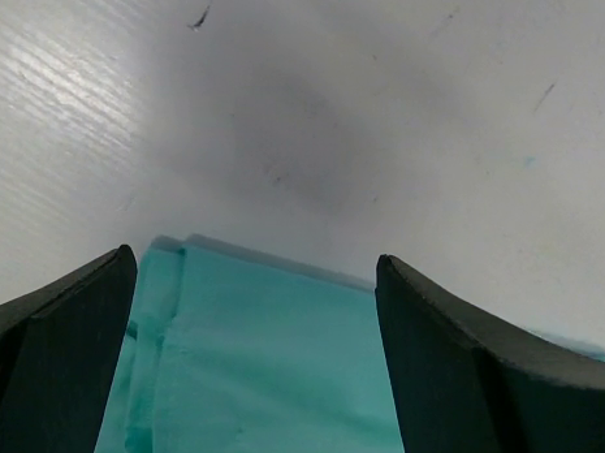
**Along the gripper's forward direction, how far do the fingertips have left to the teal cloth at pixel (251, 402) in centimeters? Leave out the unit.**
1.3

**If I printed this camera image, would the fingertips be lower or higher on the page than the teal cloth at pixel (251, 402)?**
higher

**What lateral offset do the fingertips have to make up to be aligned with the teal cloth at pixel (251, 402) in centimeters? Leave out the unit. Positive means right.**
-0.7

